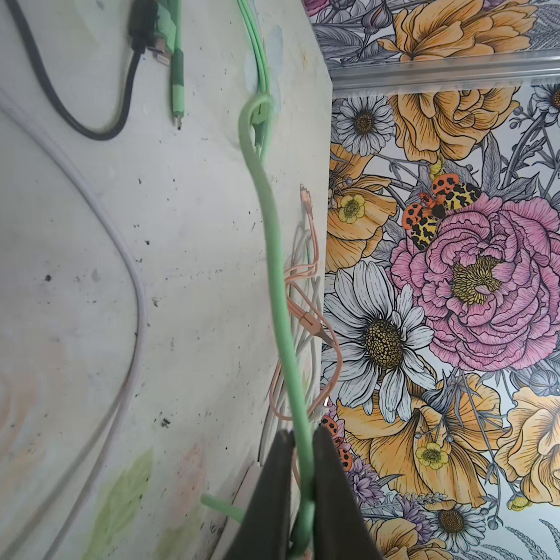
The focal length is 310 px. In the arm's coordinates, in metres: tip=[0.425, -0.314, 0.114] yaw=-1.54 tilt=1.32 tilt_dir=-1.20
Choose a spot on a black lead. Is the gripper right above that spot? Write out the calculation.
Black lead: pixel (74, 123)
Spot straight below the gripper: (46, 404)
Error right in the picture ~ 0.018 m
Error up in the picture ~ 0.098 m
Picture right, in the arm's axes = (cos(yaw), sin(yaw)) = (cos(-1.54), sin(-1.54)) = (0.031, -1.000)
Picture up, in the arm's axes = (-sin(yaw), cos(yaw)) = (1.000, 0.031)
Move = error right * picture right + error up * picture up = 0.018 * (0.031, -1.000) + 0.098 * (1.000, 0.031) = (0.099, -0.015) m
New position = tip + move = (0.425, -0.314) + (0.099, -0.015) = (0.524, -0.329) m
Length of the move = sqrt(0.099**2 + (-0.015)**2) = 0.100 m
Lined up (within 0.02 m)? 0.100 >= 0.02, so no
